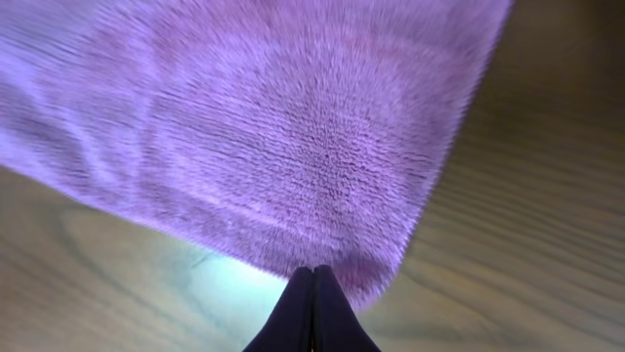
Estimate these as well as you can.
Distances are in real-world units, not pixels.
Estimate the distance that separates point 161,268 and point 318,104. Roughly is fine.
14 cm.

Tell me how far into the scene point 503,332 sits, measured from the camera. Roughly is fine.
15 cm.

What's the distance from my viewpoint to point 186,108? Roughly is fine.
17 cm.

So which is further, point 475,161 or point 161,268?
Point 161,268.

